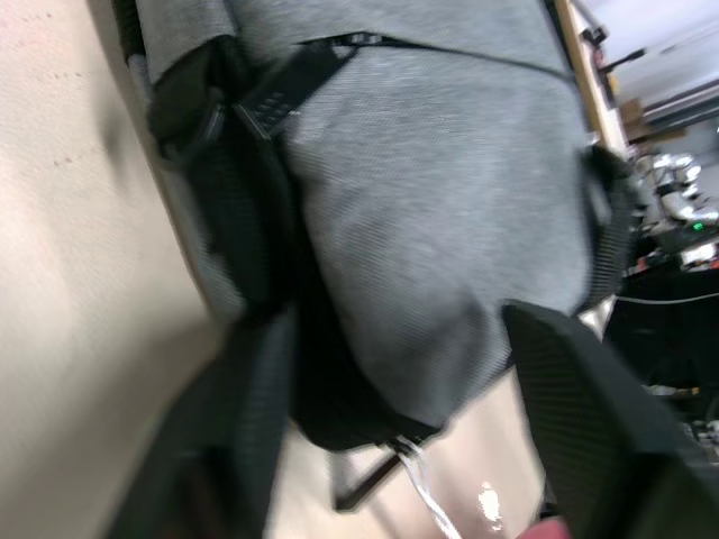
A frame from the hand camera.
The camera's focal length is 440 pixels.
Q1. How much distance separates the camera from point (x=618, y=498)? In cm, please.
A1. Depth: 6.1 centimetres.

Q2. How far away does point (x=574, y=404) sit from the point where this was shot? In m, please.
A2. Somewhere near 0.071 metres.

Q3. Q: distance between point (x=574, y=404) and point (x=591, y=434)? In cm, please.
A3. 0.6 centimetres or so.

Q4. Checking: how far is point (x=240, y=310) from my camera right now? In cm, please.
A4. 9.1 centimetres, roughly.

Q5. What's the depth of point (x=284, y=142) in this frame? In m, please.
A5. Maybe 0.099 metres.

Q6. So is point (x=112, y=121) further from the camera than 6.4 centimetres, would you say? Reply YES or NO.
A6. YES.

